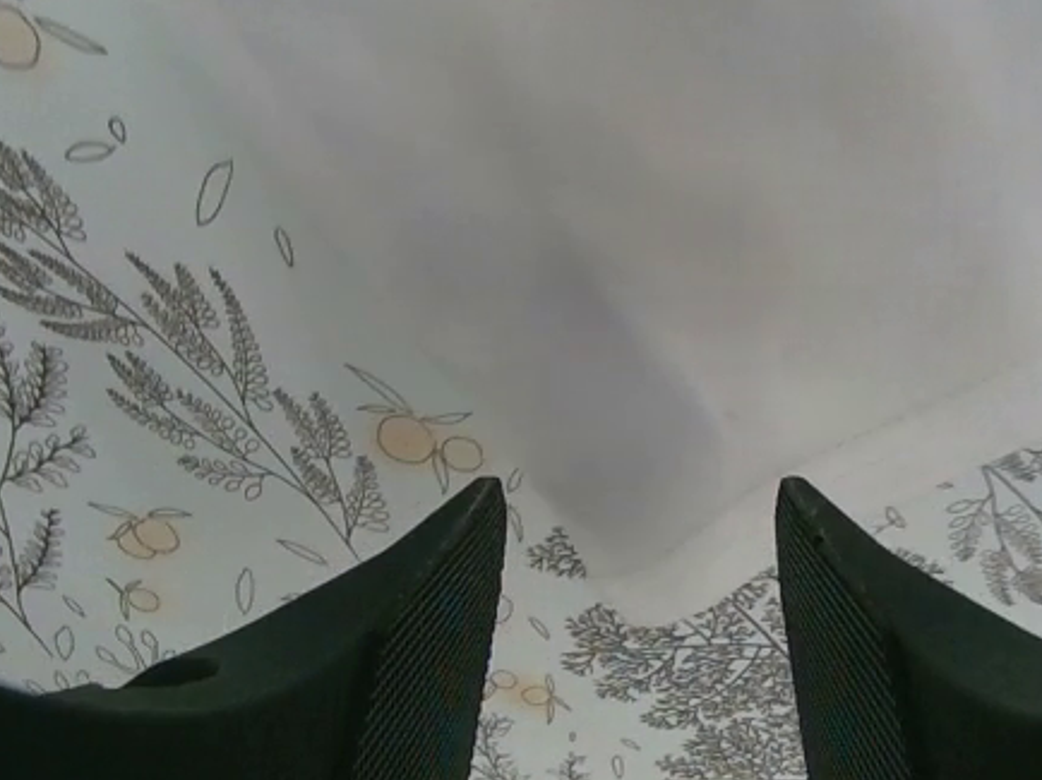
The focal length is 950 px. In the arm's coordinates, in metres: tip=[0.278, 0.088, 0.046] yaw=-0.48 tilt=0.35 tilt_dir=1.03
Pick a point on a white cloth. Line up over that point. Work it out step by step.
White cloth: pixel (759, 123)
Going straight down, the gripper lands at: (636, 398)
Error right in the image ≈ 0.019 m
Error up in the image ≈ 0.052 m
Image right, in the arm's axes = (cos(yaw), sin(yaw)) = (cos(-0.48), sin(-0.48)) = (0.887, -0.462)
Image up, in the arm's axes = (-sin(yaw), cos(yaw)) = (0.462, 0.887)
Move = error right × image right + error up × image up = 0.019 × (0.887, -0.462) + 0.052 × (0.462, 0.887) = (0.041, 0.037) m
Goal = tip + move = (0.278, 0.088) + (0.041, 0.037) = (0.319, 0.125) m
Distance to move = √(0.041² + 0.037²) = 0.055 m
Lined up before the move (within 0.02 m)? 0.055 ≥ 0.02, so no
